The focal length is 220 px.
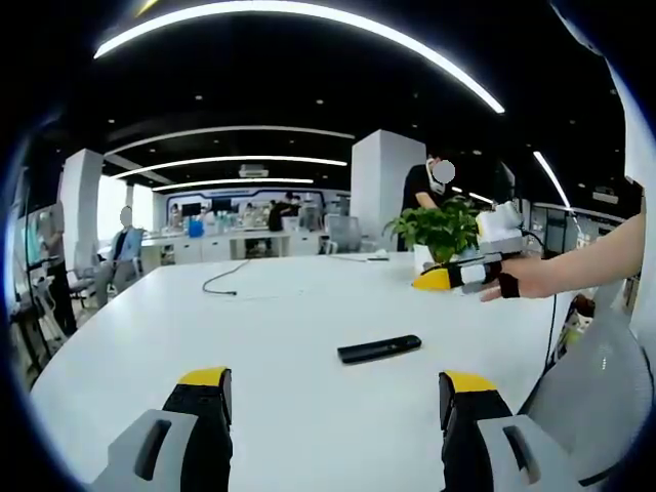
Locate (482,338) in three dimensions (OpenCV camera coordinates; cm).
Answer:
(29.9, 15.2, 36.2)

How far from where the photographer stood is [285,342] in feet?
1.225

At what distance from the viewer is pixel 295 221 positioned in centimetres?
346.1

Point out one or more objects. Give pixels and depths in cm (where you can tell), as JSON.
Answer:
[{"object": "black remote", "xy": [379, 350], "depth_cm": 33.8}, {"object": "loose cable", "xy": [230, 293]}, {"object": "potted plant", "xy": [439, 231], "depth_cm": 71.7}]

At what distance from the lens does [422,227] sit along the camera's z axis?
30.14 inches

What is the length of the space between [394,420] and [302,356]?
0.611 ft

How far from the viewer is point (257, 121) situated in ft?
8.899

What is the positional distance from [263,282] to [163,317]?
378 mm

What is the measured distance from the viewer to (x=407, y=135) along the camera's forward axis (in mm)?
3111

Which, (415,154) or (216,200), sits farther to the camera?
(216,200)

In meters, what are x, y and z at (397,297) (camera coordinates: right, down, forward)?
(0.169, 0.093, 0.611)

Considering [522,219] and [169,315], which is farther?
[169,315]

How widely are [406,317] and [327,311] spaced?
0.190 metres

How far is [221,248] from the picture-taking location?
2.360m

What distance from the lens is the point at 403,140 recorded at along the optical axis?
3040 millimetres

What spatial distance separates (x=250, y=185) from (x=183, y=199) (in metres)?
1.974

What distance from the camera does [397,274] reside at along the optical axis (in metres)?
0.869

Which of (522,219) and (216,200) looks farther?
(216,200)
